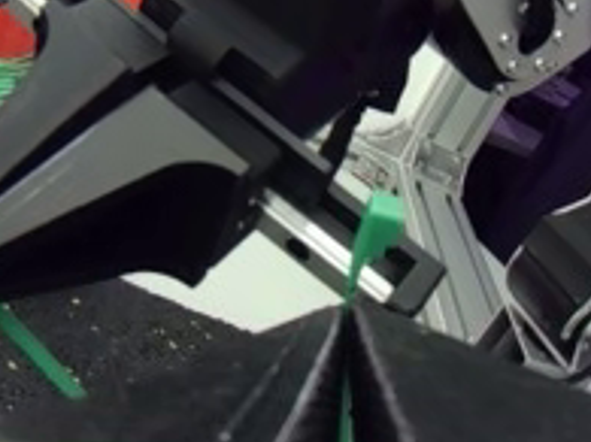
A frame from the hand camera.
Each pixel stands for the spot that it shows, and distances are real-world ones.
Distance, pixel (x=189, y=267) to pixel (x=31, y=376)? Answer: 20.8 centimetres
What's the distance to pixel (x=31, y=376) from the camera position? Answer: 33.8 centimetres
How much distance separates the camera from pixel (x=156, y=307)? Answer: 43.3 centimetres
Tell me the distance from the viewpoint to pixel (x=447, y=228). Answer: 68.8 centimetres
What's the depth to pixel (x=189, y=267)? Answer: 17.9 centimetres
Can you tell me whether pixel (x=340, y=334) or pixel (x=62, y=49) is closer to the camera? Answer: pixel (x=340, y=334)
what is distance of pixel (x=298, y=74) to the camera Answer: 17.1 centimetres
